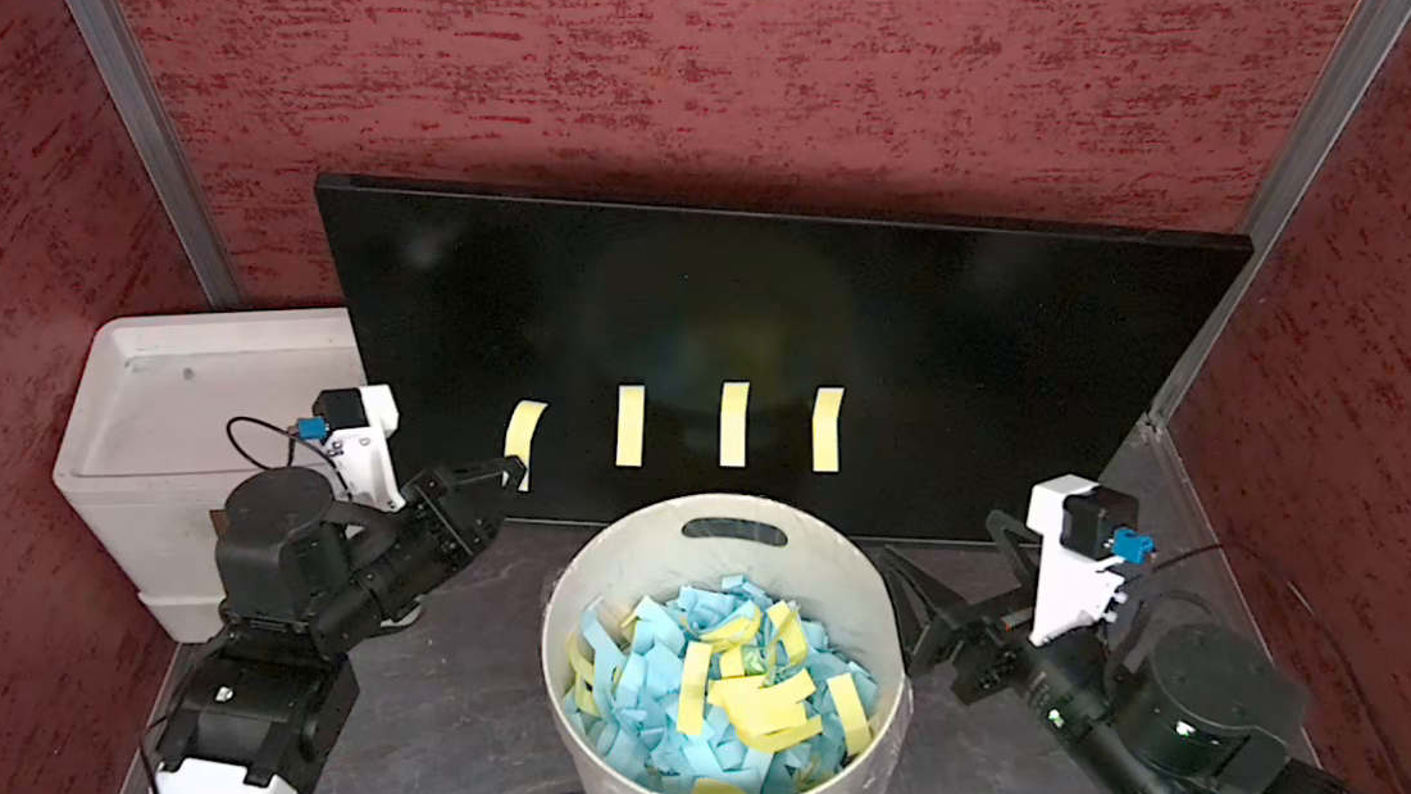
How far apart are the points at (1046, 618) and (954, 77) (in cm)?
63.0
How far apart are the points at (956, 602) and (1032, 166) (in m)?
0.665
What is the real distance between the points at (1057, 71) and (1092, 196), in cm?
16.9
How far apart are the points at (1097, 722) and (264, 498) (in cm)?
47.0
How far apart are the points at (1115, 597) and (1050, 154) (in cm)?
66.4
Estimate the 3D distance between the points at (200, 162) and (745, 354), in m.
0.629
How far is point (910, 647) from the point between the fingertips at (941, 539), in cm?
8.5
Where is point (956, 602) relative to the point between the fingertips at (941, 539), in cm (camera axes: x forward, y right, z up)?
-8.5, -1.5, -3.1
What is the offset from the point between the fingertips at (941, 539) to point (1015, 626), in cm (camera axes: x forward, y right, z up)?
-9.3, 1.5, -4.3
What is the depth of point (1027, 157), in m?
0.997
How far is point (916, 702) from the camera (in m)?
0.646
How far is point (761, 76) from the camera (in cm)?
92.5
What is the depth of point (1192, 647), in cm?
44.4
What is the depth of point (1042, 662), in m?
0.528
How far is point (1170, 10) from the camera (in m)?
0.883
